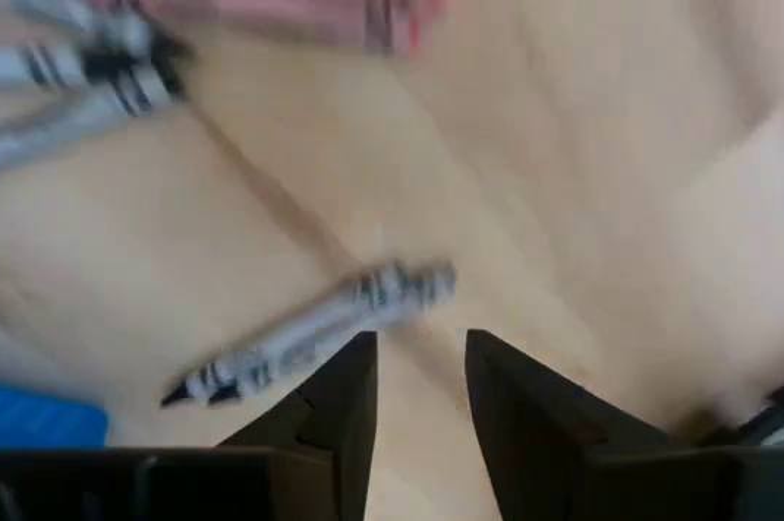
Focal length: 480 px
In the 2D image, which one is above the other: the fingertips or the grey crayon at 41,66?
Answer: In the 2D image, the grey crayon at 41,66 is above the fingertips.
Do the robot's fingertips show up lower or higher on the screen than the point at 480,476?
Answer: In the picture, the robot's fingertips appear higher than the point at 480,476.
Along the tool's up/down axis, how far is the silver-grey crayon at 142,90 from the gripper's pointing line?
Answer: Nudge it 5.6 centimeters up.
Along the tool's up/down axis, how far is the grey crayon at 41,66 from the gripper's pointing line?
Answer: Nudge it 6.2 centimeters up.
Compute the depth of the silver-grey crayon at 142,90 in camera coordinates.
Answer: Its depth is about 12.2 centimeters.
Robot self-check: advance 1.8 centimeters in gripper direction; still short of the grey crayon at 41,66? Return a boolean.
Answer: True
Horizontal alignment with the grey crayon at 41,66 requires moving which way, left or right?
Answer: Pretty sure it's left.
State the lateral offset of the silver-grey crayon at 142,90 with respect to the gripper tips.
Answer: Probably 7.3 centimeters to the left.
